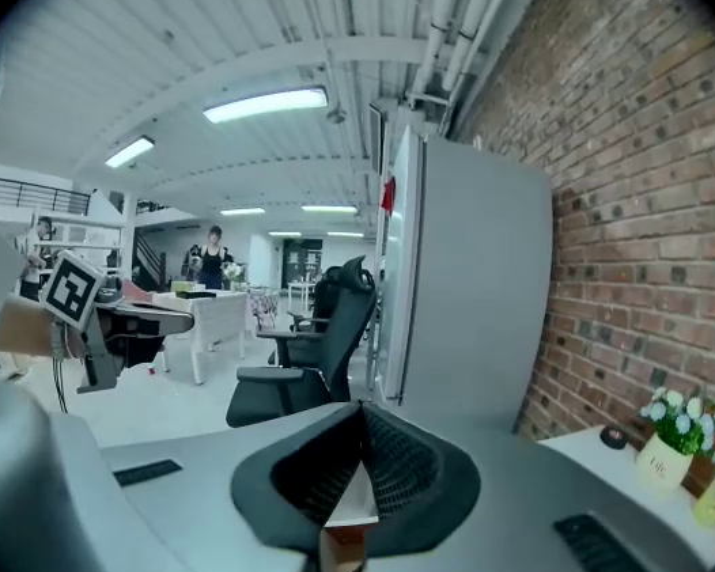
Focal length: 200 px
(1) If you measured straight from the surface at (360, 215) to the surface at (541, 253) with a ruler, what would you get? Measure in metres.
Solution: 3.76
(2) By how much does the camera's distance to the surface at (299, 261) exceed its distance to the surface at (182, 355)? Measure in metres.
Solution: 2.16
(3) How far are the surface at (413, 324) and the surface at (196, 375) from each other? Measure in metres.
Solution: 1.93
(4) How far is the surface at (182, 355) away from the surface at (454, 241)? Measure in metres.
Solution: 2.87
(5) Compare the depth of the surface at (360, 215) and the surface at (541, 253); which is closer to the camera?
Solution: surface at (541, 253)
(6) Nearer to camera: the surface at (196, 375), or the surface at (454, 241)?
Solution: surface at (454, 241)
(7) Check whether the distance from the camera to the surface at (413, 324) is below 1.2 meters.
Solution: Yes
